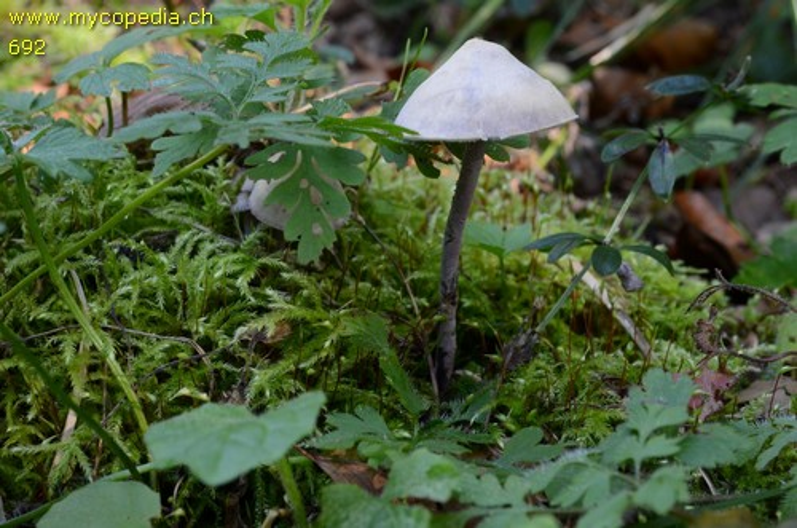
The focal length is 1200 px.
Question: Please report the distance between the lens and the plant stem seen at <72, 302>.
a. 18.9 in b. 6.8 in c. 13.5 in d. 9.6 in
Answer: d

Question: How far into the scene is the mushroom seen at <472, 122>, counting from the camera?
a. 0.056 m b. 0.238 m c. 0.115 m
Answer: b

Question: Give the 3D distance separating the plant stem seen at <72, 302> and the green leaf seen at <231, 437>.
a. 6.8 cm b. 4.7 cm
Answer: a

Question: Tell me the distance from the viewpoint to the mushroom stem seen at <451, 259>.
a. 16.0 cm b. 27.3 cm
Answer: b

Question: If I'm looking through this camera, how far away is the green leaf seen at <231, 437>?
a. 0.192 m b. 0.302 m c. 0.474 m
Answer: a

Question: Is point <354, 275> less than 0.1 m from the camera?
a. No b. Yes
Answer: a

